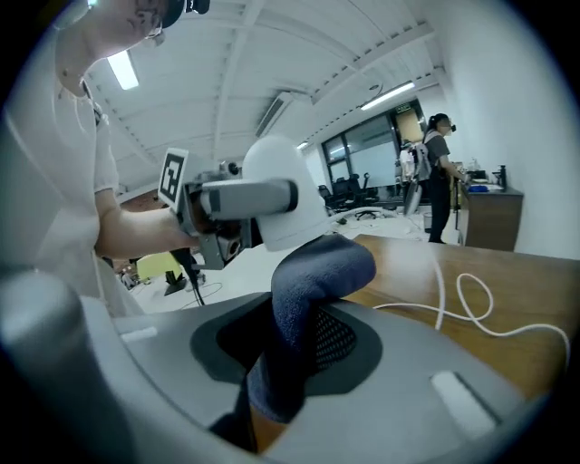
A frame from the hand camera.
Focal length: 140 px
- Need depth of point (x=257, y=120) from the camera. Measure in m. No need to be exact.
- 2.74m
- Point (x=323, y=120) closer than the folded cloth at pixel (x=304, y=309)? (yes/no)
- no
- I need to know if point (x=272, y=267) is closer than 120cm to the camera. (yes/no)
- no
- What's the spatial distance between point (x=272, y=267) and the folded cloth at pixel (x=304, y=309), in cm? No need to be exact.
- 211cm
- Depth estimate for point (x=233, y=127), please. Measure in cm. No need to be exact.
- 268cm
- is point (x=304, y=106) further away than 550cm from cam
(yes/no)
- no
